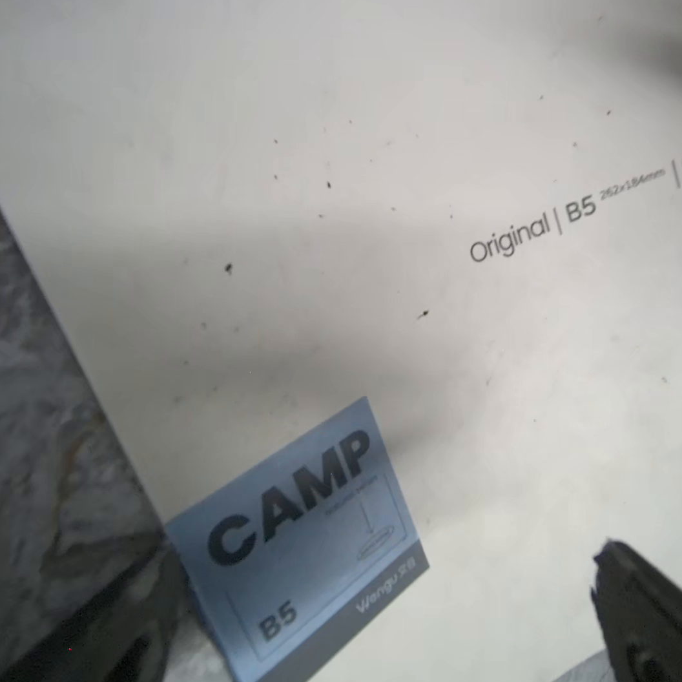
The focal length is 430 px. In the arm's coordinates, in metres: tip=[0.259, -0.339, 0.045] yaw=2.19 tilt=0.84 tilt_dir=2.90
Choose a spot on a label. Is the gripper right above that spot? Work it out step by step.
Label: pixel (298, 546)
Where the gripper would land: (322, 525)
Error right in the image ~ -0.007 m
Error up in the image ~ -0.003 m
Image right, in the arm's axes = (cos(yaw), sin(yaw)) = (cos(2.19), sin(2.19)) = (-0.580, 0.814)
Image up, in the arm's axes = (-sin(yaw), cos(yaw)) = (-0.814, -0.580)
Move = error right * image right + error up * image up = -0.007 * (-0.580, 0.814) + (-0.003) * (-0.814, -0.580) = (0.007, -0.004) m
New position = tip + move = (0.259, -0.339) + (0.007, -0.004) = (0.266, -0.343) m
Distance to move = sqrt(0.007**2 + (-0.004)**2) = 0.008 m
Lined up (within 0.02 m)? 0.008 < 0.02, so yes
